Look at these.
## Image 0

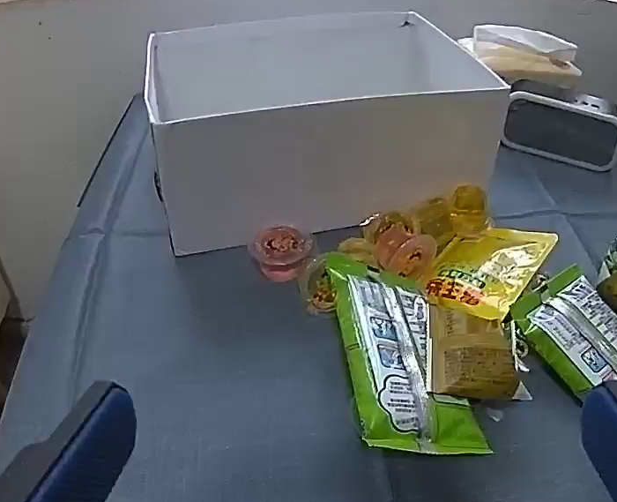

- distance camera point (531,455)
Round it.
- Around 30 cm.
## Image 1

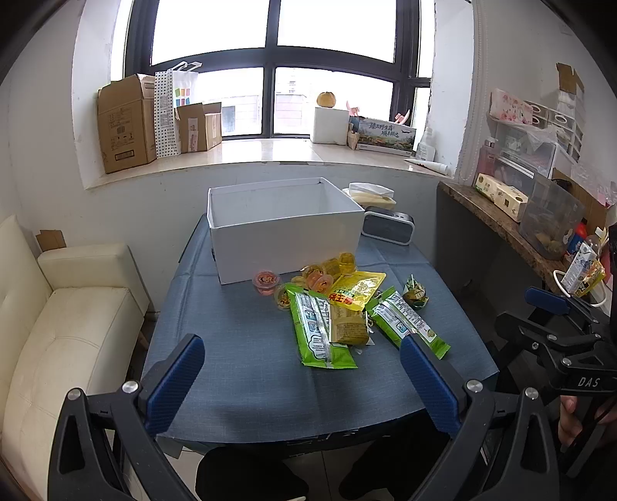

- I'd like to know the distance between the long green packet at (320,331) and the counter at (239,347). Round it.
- It comes to 12 cm.
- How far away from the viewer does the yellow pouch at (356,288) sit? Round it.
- Approximately 40 cm.
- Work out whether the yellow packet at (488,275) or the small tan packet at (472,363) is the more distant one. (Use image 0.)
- The farther one is the yellow packet.
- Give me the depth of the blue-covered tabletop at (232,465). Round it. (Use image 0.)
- Looks like 30 cm.
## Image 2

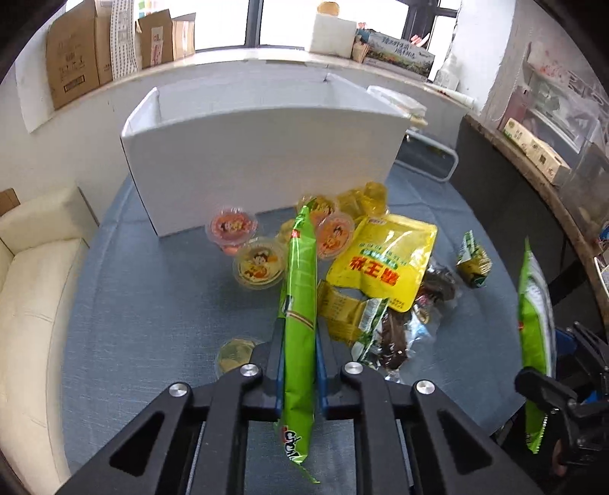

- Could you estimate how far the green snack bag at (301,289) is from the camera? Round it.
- The green snack bag at (301,289) sits about 11 cm away.
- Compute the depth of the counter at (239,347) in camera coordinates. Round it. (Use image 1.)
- Around 32 cm.
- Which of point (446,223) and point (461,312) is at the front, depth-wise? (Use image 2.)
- That would be point (461,312).
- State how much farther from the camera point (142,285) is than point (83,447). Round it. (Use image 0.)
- by 32 cm
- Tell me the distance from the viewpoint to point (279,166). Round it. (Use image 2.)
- 21 cm.
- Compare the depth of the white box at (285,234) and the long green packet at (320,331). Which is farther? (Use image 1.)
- The white box is the more distant one.
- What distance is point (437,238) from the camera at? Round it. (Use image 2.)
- Roughly 26 cm.
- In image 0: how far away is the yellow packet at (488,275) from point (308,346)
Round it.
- I'd say 14 cm.
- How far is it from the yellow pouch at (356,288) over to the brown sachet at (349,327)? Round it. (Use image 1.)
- About 11 cm, straight-line.
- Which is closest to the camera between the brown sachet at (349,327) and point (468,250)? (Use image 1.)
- The brown sachet at (349,327) is in front.
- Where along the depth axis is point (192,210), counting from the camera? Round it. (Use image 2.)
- Approximately 21 cm.
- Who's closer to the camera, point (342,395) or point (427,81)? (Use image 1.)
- Point (342,395) is closer.
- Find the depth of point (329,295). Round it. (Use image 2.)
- I'd estimate 17 cm.
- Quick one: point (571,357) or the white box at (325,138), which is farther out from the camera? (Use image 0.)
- The white box at (325,138).
